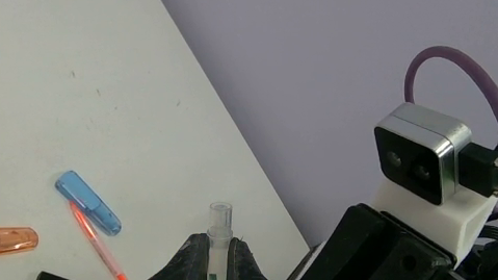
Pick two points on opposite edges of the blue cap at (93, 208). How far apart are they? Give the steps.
Real size ≈ 8.4 cm
Endpoints: (61, 175), (117, 232)
Apparent size = √((117 − 61)² + (232 − 175)²) = 80 px
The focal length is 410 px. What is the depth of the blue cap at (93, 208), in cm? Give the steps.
Depth = focal length × real size ÷ apparent size = 410 × 8.4 ÷ 80 = 43.0 cm
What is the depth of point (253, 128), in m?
0.784
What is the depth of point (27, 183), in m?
0.405
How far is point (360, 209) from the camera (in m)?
0.222
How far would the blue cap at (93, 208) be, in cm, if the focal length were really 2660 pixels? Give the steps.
Depth = focal length × real size ÷ apparent size = 2660 × 8.4 ÷ 80 = 279.3 cm
